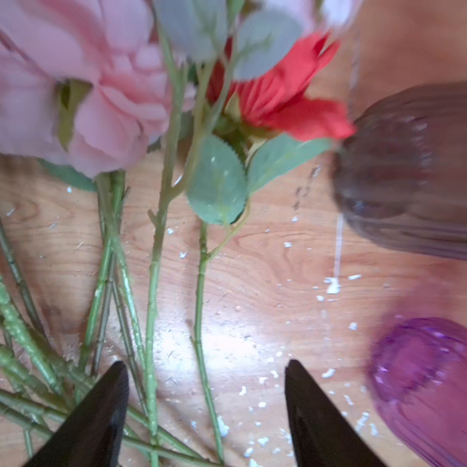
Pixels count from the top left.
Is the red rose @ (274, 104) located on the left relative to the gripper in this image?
No

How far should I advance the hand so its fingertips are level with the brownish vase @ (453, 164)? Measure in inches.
The remaining forward travel before the fingers are even with the brownish vase @ (453, 164) is 2.3 inches.

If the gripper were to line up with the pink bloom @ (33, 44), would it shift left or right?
With the gripper as reference, the pink bloom @ (33, 44) sits to the left.

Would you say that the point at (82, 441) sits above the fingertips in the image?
No.

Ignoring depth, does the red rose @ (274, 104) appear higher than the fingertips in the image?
Yes.

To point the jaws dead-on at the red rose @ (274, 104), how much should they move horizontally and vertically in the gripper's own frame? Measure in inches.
To line the gripper up with the red rose @ (274, 104) in its own frame, it should move 1.4 inches right and 3.1 inches up.

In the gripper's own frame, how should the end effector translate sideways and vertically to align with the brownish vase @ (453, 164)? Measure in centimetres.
The sideways and vertical offset from the gripper's axis to the brownish vase @ (453, 164) is 11.8 centimetres right and 5.6 centimetres up.

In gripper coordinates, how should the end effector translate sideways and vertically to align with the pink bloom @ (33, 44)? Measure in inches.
The in-plane displacement from the gripper axis to the pink bloom @ (33, 44) amounts to 1.9 inches left and 3.8 inches up.

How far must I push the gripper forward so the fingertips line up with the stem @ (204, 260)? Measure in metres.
Along the tool axis, the stem @ (204, 260) sits beyond the tool tip by 0.080 metres.

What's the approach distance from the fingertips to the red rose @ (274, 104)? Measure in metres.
Projected onto the approach axis, the distance from the fingertips to the red rose @ (274, 104) comes to 0.077 metres.

